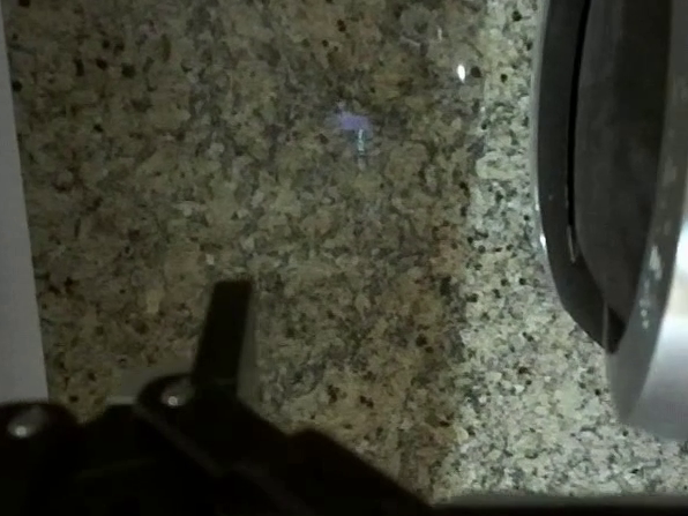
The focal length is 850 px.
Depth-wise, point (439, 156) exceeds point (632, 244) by 10.6 inches.
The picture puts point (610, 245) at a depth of 10.0 inches.
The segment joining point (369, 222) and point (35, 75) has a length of 8.4 inches.
